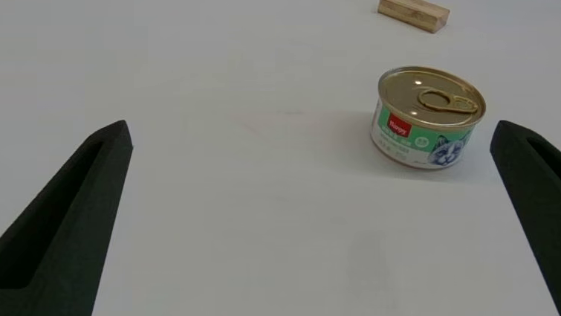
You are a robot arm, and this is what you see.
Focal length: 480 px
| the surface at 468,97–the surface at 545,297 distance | 13 centimetres |
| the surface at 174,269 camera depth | 23 centimetres |
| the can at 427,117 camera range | 29 centimetres |
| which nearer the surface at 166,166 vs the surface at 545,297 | the surface at 545,297 |
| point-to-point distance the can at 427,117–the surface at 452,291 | 10 centimetres |
